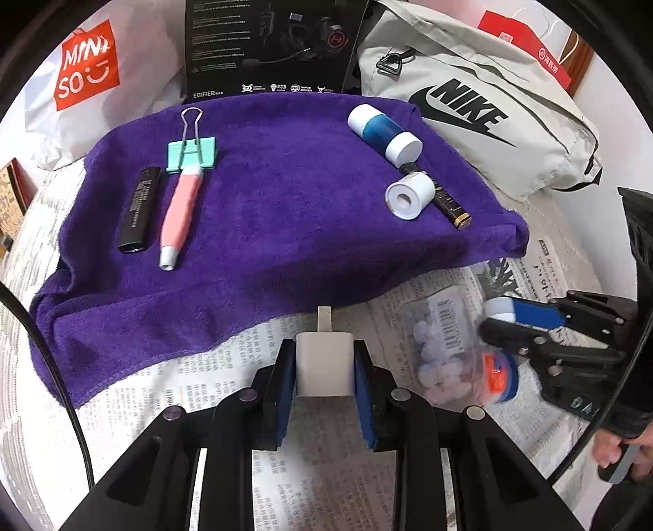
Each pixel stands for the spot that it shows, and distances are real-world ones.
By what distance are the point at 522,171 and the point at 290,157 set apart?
0.287m

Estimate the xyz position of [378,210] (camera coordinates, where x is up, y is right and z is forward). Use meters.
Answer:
(0.055, 0.042, 0.180)

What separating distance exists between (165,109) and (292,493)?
31.4 cm

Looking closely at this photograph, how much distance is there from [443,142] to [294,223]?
188 millimetres

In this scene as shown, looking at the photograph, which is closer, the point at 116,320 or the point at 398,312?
the point at 116,320

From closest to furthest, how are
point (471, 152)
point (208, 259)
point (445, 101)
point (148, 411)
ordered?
point (148, 411) → point (208, 259) → point (445, 101) → point (471, 152)

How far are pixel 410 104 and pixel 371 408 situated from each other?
1.008ft

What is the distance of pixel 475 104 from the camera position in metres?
0.201

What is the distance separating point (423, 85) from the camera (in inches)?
8.62

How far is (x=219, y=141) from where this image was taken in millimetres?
191

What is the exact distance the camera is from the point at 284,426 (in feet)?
0.252

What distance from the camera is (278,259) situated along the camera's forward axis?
146 millimetres

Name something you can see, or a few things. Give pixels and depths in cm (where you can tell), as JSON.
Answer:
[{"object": "black headset box", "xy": [269, 45]}, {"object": "blue-and-white bottle", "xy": [384, 133], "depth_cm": 19.5}, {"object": "newspaper", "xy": [204, 380], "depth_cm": 11.2}, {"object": "white Miniso bag", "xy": [86, 78]}, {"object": "white roll", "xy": [408, 196], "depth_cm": 16.5}, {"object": "teal binder clip", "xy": [192, 153], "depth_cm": 16.3}]

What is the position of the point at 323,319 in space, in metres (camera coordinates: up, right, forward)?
(-0.017, 0.000, 0.119)

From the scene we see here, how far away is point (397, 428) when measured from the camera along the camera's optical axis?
0.069 metres

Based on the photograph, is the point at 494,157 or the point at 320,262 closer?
the point at 320,262

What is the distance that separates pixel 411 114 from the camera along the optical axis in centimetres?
22.9

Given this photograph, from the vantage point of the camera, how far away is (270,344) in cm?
12.7
